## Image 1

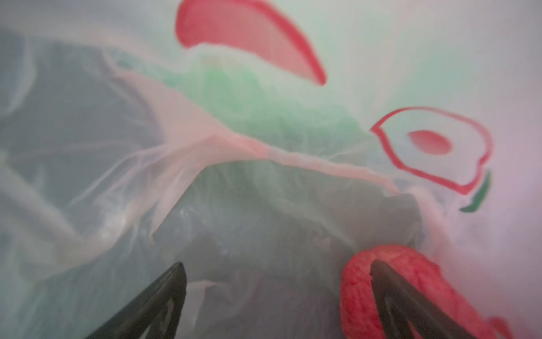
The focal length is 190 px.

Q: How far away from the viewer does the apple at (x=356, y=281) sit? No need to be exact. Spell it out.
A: Five inches.
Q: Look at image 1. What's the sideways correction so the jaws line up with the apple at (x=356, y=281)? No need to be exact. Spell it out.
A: Two inches to the right.
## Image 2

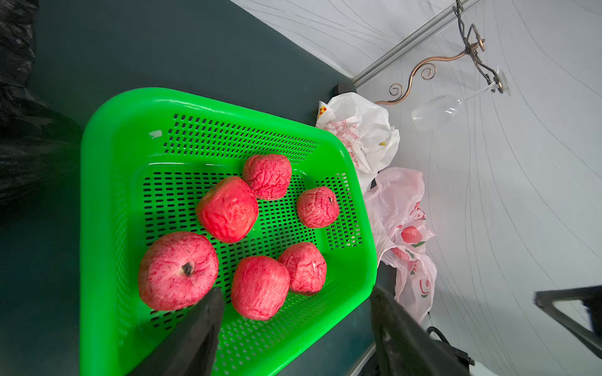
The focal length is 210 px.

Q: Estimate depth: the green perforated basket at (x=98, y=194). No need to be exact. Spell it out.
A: Six inches.
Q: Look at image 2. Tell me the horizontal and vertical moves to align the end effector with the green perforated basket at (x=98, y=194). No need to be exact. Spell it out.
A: Six inches to the left, then one inch up.
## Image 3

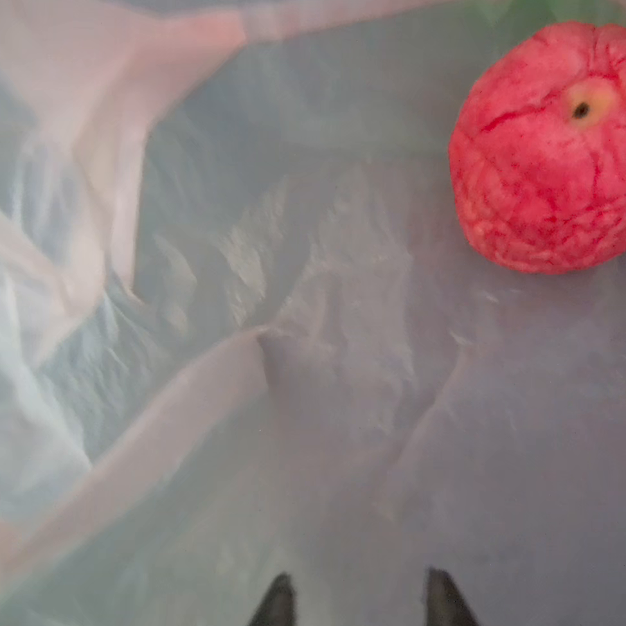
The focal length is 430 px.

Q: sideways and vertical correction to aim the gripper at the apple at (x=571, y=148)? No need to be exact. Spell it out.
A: Three inches to the right, then three inches up.
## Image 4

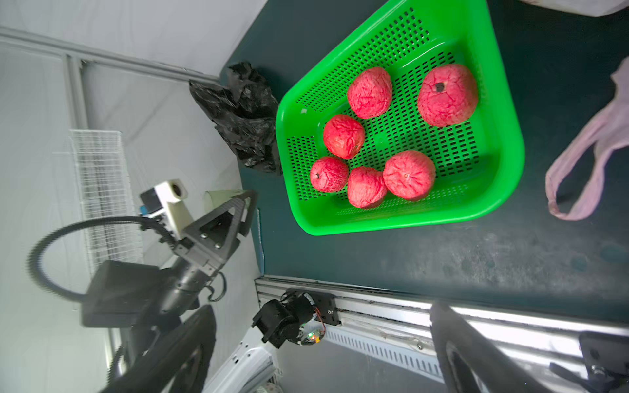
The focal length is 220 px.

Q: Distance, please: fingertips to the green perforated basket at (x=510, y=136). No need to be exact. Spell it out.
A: Ten inches.
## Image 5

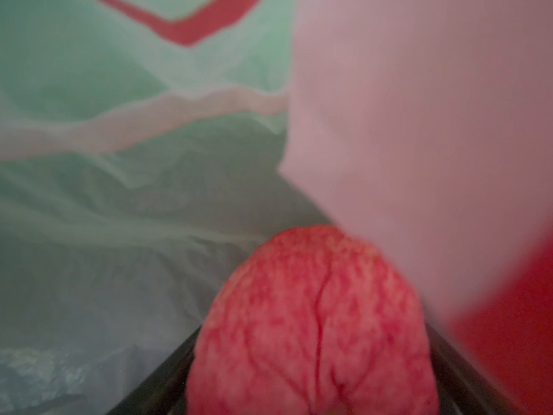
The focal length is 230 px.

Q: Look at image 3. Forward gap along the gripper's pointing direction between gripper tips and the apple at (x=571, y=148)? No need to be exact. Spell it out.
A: Three inches.
